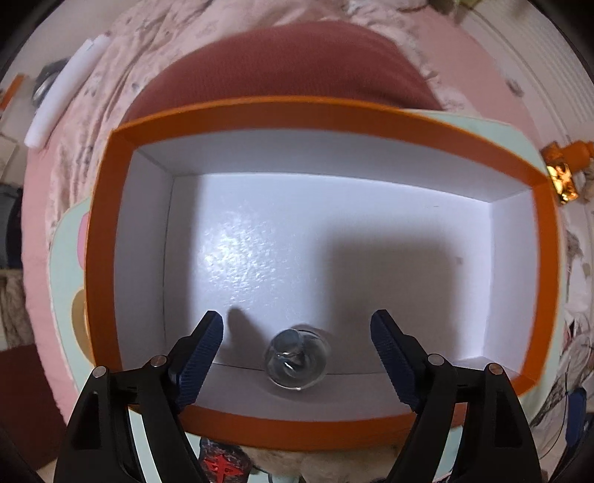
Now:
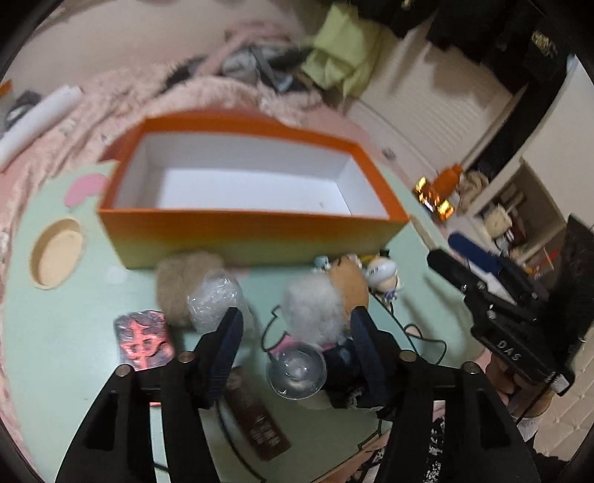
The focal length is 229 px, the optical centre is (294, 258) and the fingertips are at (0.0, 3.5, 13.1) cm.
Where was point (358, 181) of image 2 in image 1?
[522, 221]
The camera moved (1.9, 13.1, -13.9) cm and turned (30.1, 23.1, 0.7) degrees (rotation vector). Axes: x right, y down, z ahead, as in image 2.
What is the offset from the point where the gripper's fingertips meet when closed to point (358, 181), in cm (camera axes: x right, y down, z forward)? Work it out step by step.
In image 1: (522, 221)
Lens distortion: significant, but it mostly cancels in the depth
Corrected for the turn = (522, 221) rotated by (-30.1, -23.1, -0.7) degrees = (391, 339)
Parallax in y = 339 - 181 = 158 px
Pixels from centre = 339 - 258 = 81 px
Depth = (focal length × move down - pixels from centre × move ahead) / parallax = (229 × 13.1 - 81 × (-13.9)) / 158 = (2999.9 - (-1125.9)) / 158 = 4125.8 / 158 = 26.1 cm
Right of the camera ≈ 7.8 cm
Down from the camera ≈ -9.4 cm
Offset = (right, down, depth) - fingertips = (7.8, -9.4, 26.1) - (0.0, 3.5, 13.1) = (7.8, -12.9, 13.0) cm
Between the fingers? no
